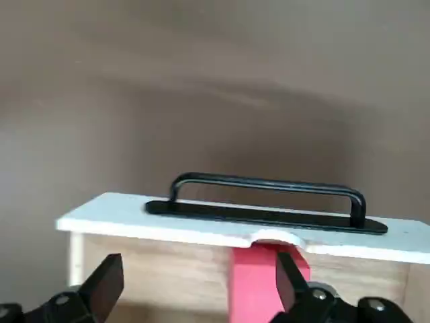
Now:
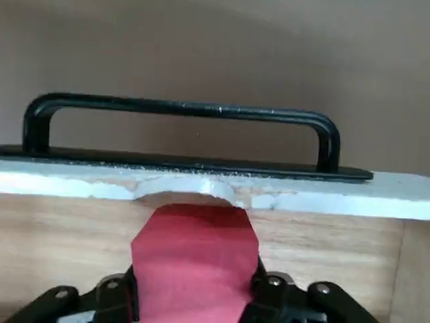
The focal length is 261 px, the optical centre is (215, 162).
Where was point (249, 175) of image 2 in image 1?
[309, 228]
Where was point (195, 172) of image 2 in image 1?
[276, 226]
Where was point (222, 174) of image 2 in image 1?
[292, 228]
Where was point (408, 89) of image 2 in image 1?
[418, 142]
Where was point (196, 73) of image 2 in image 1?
[250, 129]
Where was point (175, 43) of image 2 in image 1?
[234, 106]
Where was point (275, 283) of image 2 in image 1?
on the gripper
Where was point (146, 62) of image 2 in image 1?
[212, 120]
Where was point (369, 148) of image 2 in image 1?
[385, 188]
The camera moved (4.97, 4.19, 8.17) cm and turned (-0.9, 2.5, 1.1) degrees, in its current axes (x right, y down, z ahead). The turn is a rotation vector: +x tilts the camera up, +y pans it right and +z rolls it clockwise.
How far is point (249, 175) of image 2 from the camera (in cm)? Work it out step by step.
In image 1: (309, 228)
Lens distortion: small
Without the rotation = (309, 228) rotated by (0.9, -2.5, -1.1) degrees = (297, 221)
Shift in x = 297 − 249 = 48 px
Pixels from centre = 297 − 215 = 82 px
Depth = (focal length × move right − pixels from centre × move ahead) / shift = (261 × 4.97 − 82 × 8.17) / 48 = (1297.17 − 669.94) / 48 = 627.23 / 48 = 13.1 cm
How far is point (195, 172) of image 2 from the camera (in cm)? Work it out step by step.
In image 1: (276, 226)
Lens distortion: small
Without the rotation = (276, 226) rotated by (0.9, -2.5, -1.1) degrees = (265, 220)
Shift in x = 265 − 195 = 70 px
Pixels from centre = 265 − 215 = 50 px
Depth = (focal length × move right − pixels from centre × move ahead) / shift = (261 × 4.97 − 50 × 8.17) / 70 = (1297.17 − 408.5) / 70 = 888.67 / 70 = 12.7 cm
